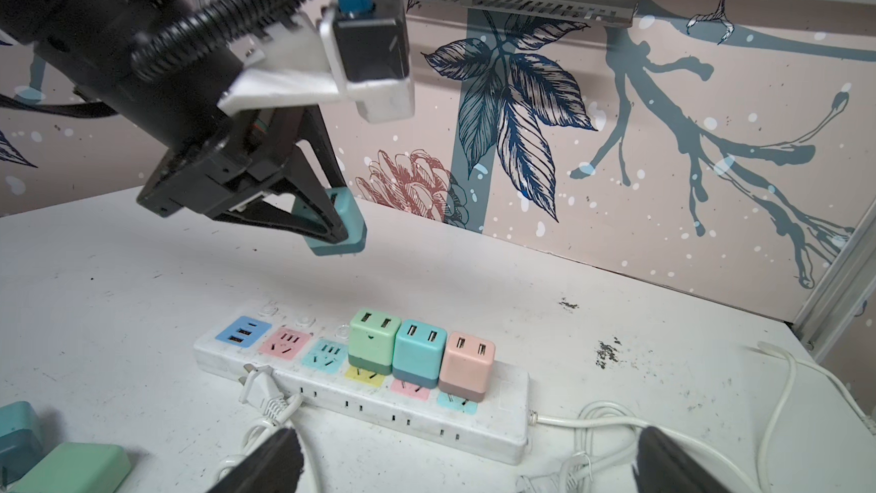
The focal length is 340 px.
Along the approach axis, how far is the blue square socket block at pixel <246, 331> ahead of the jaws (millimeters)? 194
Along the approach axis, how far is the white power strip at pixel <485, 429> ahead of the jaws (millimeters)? 119
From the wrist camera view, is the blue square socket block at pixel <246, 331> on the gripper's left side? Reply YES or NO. YES
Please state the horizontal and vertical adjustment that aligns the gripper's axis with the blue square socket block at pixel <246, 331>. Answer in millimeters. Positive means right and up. (-206, -121)
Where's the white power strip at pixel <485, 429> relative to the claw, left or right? right
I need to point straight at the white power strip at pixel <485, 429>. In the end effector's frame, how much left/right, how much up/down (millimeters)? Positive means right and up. (16, -154)
